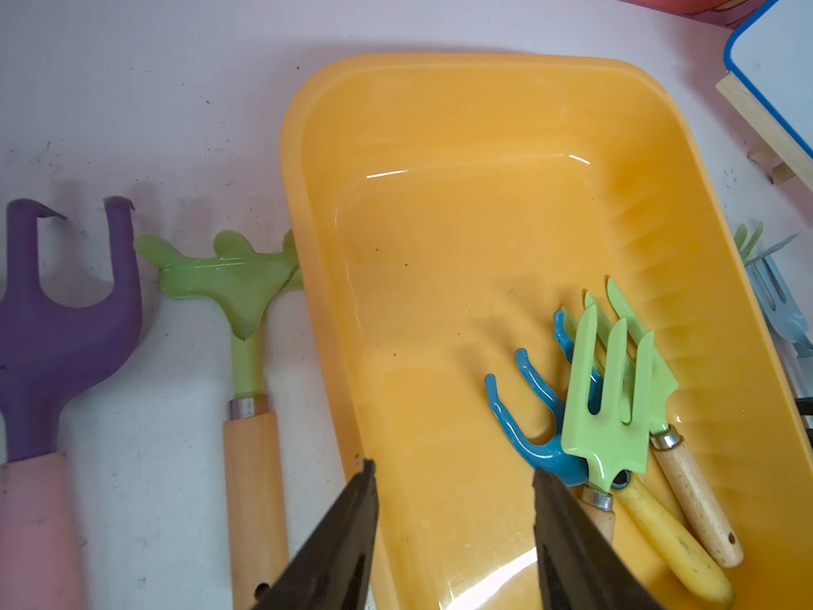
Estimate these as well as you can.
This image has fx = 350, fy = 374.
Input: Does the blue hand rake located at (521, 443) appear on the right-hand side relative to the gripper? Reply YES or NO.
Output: YES
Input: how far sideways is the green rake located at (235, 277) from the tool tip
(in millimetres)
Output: Left 110 millimetres
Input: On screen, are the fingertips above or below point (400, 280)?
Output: Below
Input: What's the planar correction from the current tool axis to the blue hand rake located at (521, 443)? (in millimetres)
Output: Right 41 millimetres, down 79 millimetres
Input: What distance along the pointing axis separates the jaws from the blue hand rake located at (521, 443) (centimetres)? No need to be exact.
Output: Approximately 9 centimetres
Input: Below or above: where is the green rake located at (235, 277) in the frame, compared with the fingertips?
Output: Above
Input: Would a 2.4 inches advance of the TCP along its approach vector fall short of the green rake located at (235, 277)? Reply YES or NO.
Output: YES
